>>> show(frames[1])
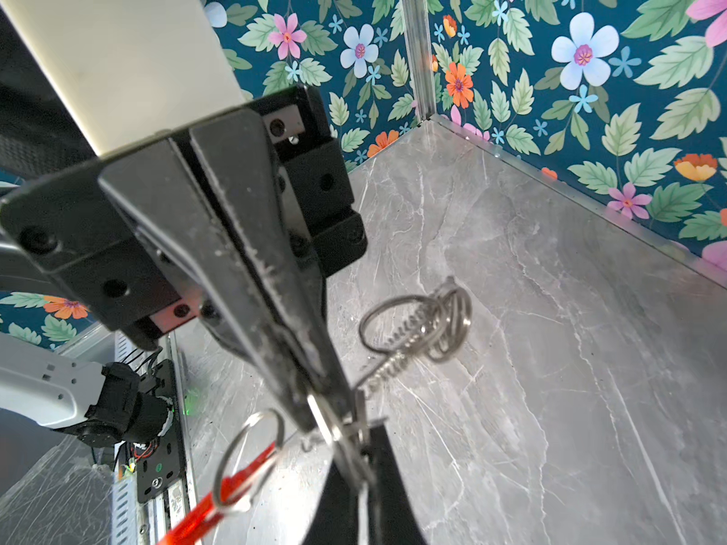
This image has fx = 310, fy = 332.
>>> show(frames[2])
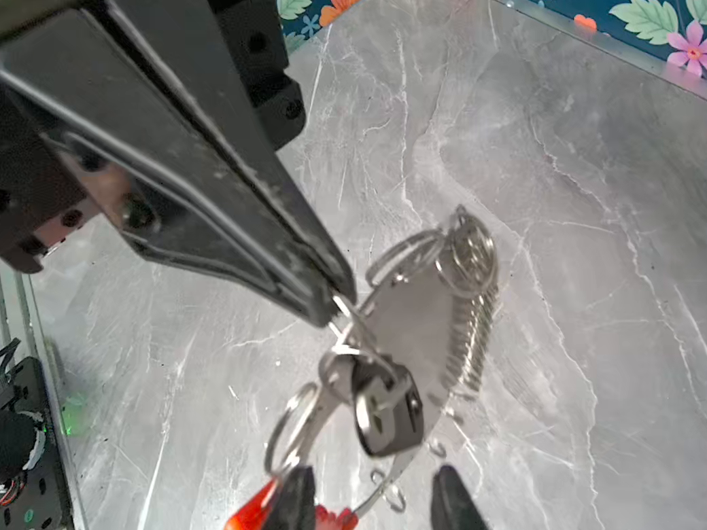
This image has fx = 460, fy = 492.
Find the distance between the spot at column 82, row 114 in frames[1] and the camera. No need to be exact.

4 inches

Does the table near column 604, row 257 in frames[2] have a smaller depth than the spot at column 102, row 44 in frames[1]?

No

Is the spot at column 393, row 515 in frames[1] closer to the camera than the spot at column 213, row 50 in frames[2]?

Yes

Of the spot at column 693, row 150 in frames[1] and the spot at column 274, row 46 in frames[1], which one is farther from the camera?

The spot at column 274, row 46 in frames[1]

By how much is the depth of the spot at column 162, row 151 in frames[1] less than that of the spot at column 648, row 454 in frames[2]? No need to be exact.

10 inches

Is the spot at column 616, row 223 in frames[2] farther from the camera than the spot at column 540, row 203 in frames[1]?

No

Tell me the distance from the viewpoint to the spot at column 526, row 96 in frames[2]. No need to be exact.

20 inches

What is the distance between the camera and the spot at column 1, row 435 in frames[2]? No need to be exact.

18 inches

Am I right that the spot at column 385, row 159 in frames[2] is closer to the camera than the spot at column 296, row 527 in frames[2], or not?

No

